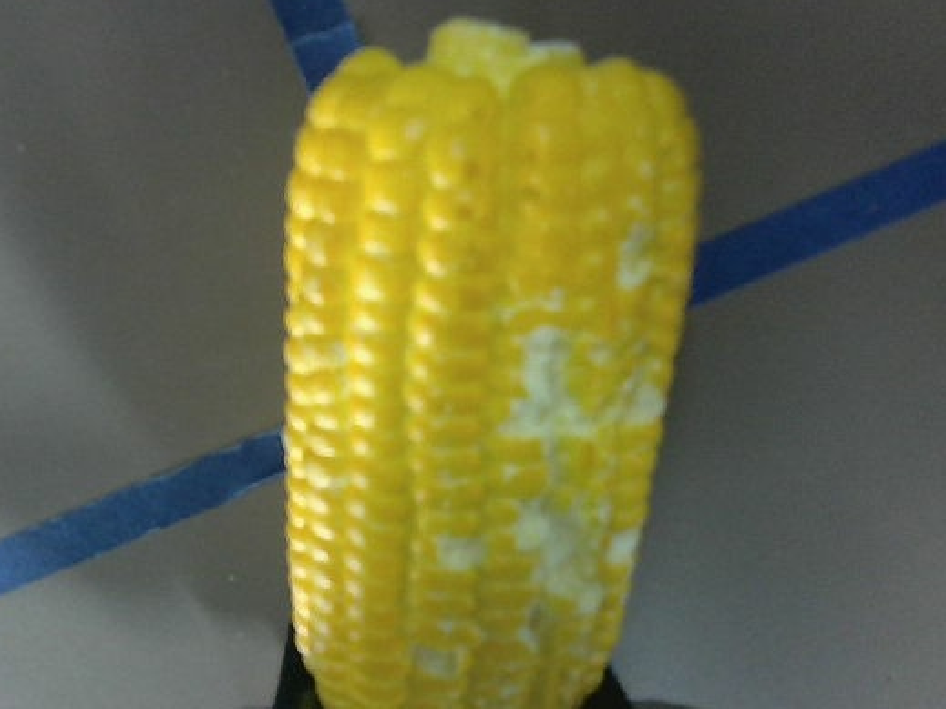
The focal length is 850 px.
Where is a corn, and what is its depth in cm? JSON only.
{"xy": [493, 195], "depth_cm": 9.6}
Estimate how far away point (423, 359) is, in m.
0.102
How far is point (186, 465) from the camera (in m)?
0.161
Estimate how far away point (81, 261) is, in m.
0.148
